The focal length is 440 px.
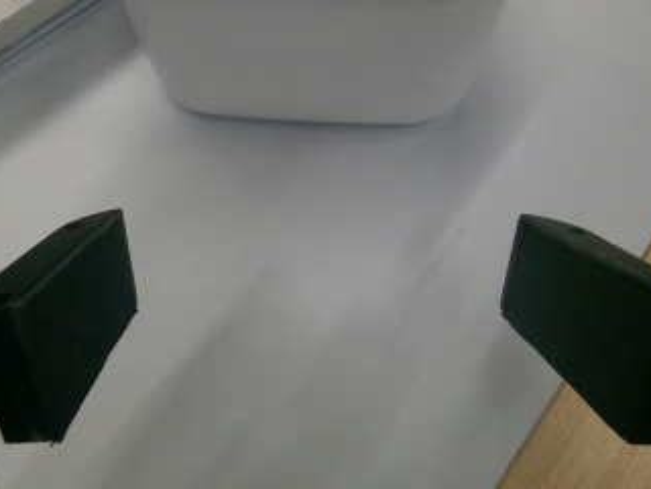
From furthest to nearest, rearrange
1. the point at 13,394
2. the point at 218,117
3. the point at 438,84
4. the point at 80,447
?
the point at 218,117 > the point at 438,84 > the point at 80,447 > the point at 13,394

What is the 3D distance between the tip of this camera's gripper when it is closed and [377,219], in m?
0.040

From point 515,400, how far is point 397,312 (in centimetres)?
3.8

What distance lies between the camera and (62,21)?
189 mm

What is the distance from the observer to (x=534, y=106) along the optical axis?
16.9 cm

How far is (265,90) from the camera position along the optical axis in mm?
150

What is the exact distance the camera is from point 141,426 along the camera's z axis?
11.6 centimetres

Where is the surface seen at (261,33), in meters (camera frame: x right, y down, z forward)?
(-0.019, -0.062, 0.129)

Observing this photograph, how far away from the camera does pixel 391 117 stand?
0.523 ft

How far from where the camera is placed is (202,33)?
0.130 m

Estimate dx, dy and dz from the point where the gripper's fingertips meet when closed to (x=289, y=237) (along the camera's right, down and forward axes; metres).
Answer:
(-0.012, -0.004, 0.031)

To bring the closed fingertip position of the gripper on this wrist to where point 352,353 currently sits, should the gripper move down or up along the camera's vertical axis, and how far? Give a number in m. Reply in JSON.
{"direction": "down", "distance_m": 0.029}

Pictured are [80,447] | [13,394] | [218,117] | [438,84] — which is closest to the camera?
[13,394]

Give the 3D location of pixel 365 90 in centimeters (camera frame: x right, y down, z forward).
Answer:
(1.3, -5.1, 14.8)

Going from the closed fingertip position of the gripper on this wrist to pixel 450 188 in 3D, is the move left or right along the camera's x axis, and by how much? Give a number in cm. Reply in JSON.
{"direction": "right", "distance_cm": 4.1}

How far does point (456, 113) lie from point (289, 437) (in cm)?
12.6

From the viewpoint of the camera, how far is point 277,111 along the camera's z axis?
158 mm

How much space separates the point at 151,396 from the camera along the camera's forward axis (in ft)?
0.391

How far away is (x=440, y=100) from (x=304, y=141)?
4.9 centimetres

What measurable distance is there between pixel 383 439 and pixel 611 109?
0.144 metres

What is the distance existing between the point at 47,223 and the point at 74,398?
0.311 ft

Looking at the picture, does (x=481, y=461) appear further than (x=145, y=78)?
No

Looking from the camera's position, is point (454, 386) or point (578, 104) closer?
point (454, 386)

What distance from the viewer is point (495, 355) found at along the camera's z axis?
0.127m

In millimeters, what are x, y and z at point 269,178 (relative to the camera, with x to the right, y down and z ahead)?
(-20, -23, 154)

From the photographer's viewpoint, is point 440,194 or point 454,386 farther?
point 440,194
